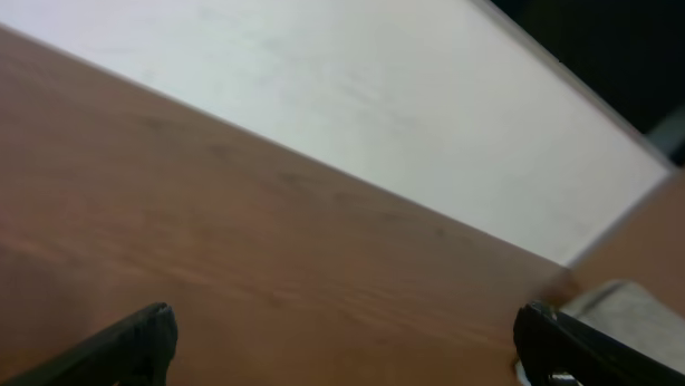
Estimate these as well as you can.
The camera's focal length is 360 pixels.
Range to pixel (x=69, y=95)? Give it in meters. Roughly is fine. 0.43 m
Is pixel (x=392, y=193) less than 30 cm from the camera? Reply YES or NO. NO
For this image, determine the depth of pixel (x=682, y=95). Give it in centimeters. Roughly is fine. 75 cm
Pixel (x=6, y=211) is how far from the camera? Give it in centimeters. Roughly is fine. 27 cm
